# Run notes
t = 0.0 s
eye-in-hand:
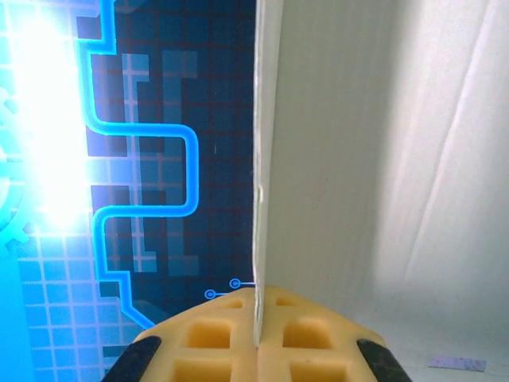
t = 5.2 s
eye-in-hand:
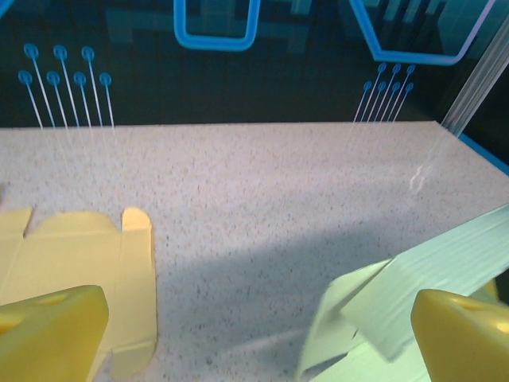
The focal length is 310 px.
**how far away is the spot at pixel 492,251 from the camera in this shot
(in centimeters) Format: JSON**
{"estimate_cm": 19.1}

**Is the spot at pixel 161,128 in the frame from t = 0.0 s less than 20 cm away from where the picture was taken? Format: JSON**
{"estimate": false}

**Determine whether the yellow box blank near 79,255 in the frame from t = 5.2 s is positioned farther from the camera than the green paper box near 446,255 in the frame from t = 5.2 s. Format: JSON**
{"estimate": true}

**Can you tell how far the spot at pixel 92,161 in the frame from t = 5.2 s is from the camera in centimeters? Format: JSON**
{"estimate_cm": 47.0}

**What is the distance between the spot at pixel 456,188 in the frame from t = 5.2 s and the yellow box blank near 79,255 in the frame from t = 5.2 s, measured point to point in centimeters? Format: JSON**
{"estimate_cm": 60.8}

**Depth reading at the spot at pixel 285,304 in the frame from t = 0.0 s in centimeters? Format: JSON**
{"estimate_cm": 8.2}

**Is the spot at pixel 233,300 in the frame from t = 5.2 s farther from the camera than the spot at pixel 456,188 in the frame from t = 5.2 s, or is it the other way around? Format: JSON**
{"estimate": "spot at pixel 456,188 in the frame from t = 5.2 s"}

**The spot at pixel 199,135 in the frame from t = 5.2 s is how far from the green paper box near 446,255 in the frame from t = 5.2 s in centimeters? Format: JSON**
{"estimate_cm": 46.0}

